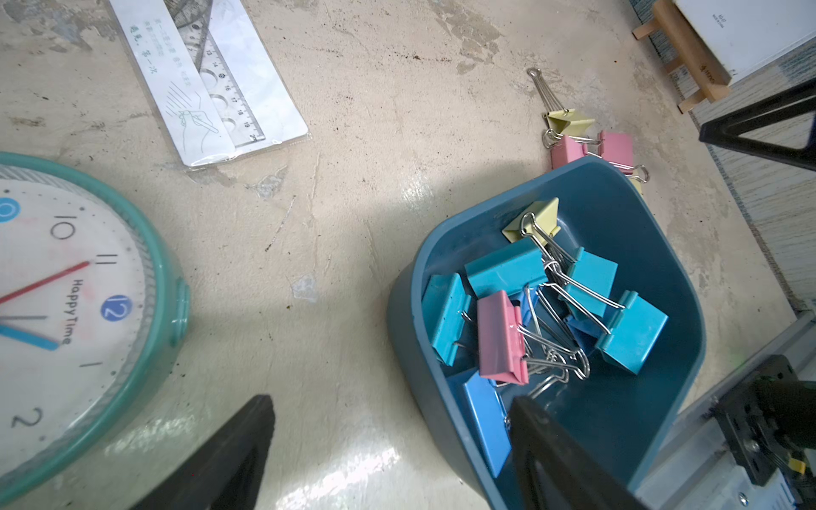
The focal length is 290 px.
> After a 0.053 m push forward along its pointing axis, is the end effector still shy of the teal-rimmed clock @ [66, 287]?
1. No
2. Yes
1
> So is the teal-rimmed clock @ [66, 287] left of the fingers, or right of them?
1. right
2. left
2
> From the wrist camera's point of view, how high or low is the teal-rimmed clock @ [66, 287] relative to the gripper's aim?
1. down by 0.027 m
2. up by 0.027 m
2
